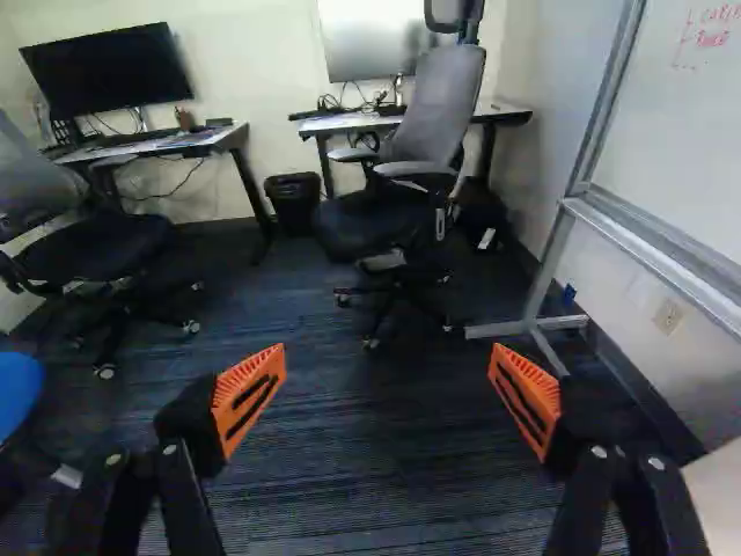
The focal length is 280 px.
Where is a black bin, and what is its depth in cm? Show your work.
Location: (295, 202)
Edges: (291, 174), (297, 236)
Size in pixels = sqrt((297 - 291)**2 + (236 - 174)**2) = 62 px
Real size ~ 43.8 cm
Distance from the camera = focal length * real size / size in pixels = 280 * 43.8 / 62 = 197.8 cm
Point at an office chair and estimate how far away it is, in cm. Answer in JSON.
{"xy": [401, 197], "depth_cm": 118.1}
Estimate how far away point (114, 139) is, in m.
1.671
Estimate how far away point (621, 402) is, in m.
0.987
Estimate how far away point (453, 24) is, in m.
0.835
